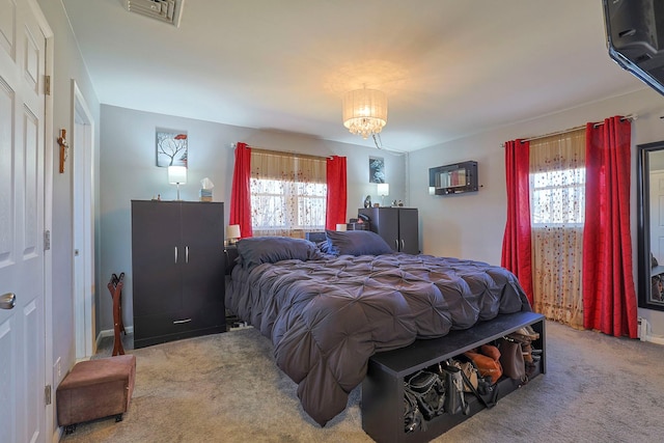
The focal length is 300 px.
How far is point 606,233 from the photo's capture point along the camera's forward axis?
10.5 feet

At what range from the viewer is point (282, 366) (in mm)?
1741

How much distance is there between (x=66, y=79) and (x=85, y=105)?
1.88ft

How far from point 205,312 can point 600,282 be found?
4.29m

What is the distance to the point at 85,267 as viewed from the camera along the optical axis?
107 inches

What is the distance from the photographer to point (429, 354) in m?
1.73

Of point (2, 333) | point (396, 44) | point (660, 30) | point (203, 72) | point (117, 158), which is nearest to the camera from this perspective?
point (660, 30)

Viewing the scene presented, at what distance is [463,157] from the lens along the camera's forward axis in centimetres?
472

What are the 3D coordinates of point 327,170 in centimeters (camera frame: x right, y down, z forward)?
(-7, -79, 476)

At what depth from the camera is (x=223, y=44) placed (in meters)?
2.25

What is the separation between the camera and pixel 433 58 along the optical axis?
8.03 feet

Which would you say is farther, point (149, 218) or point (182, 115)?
point (182, 115)

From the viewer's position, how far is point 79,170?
2719 millimetres

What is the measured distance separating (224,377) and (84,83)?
105 inches

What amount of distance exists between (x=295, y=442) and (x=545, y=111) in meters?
4.24

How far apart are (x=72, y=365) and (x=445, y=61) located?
11.5 ft

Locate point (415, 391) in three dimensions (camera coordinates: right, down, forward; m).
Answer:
(0.47, 0.95, 1.70)

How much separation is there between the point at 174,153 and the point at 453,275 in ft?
11.2

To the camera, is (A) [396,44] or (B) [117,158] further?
(B) [117,158]

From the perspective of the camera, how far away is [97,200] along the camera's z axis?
3146 mm

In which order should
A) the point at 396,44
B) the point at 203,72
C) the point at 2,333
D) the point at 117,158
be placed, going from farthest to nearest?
1. the point at 117,158
2. the point at 203,72
3. the point at 396,44
4. the point at 2,333

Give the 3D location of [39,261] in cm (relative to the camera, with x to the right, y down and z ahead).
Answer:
(-139, 19, 144)
